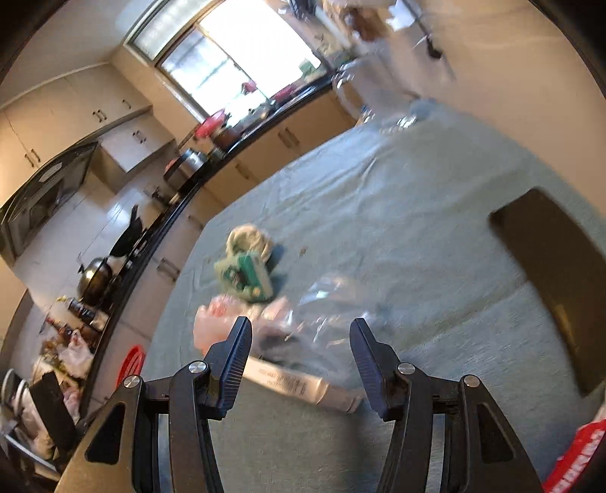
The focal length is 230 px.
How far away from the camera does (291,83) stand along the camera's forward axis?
1457mm

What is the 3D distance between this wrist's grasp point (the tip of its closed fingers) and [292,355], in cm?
7.9

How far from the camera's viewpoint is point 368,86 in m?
0.313

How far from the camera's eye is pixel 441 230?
0.605 feet

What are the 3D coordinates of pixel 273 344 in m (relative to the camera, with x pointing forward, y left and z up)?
(0.202, 0.023, -0.074)

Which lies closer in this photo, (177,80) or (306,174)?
(306,174)

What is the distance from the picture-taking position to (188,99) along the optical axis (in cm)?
156.8

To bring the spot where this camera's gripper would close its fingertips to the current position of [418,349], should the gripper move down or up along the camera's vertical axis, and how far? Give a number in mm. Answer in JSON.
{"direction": "down", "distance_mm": 24}

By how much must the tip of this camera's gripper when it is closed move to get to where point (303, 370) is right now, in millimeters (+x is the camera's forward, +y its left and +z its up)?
(53, -3, -55)

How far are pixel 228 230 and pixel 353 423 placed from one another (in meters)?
0.482

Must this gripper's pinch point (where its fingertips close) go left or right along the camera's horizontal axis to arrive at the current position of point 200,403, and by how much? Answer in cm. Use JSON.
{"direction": "left", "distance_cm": 3.3}

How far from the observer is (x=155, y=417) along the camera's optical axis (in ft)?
0.198

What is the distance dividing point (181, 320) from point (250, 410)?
0.270m

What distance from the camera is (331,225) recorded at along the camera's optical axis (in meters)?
0.293

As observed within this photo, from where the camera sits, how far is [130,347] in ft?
2.572

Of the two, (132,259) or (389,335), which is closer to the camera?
(389,335)

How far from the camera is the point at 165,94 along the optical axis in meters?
1.437

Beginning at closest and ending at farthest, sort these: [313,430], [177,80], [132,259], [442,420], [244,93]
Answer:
[442,420], [313,430], [132,259], [244,93], [177,80]

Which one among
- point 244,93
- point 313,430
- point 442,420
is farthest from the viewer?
point 244,93

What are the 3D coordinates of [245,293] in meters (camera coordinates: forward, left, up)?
(0.275, 0.064, -0.038)

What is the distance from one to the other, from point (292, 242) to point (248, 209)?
0.259 metres

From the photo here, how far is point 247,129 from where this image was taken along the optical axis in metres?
1.731

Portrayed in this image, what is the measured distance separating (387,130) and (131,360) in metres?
0.809

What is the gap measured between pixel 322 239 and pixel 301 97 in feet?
4.455

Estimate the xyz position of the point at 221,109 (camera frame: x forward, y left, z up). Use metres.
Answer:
(1.514, 0.629, 1.234)

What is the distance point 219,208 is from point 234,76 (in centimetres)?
119.3

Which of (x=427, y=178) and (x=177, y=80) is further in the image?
(x=177, y=80)
